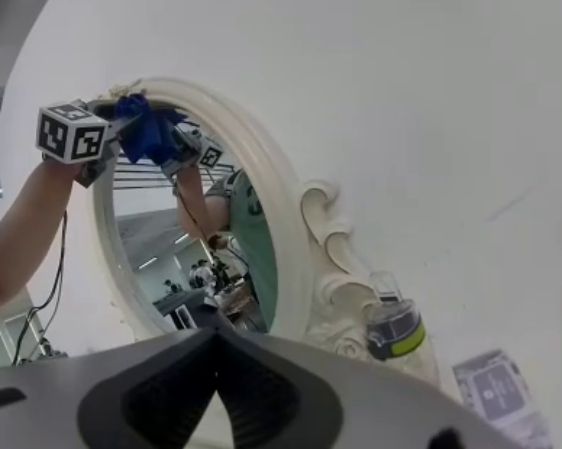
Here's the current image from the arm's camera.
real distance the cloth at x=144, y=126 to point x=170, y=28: 20.3 cm.
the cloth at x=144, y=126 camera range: 32.9 cm.
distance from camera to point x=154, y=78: 31.0 cm.
